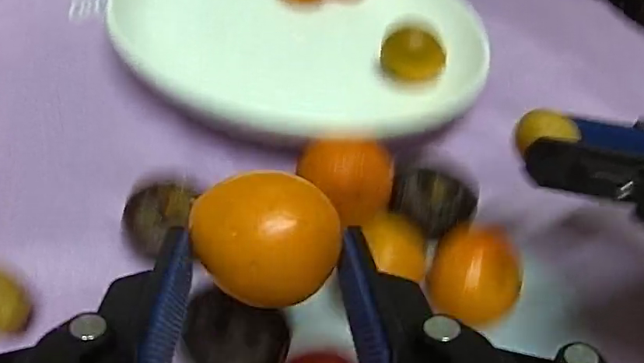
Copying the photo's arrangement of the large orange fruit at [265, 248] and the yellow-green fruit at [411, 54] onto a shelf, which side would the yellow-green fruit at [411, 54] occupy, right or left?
Right.
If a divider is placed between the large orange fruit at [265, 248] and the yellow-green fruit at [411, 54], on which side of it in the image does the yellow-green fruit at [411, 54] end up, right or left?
Right.
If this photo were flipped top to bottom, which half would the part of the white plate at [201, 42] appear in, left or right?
Left.
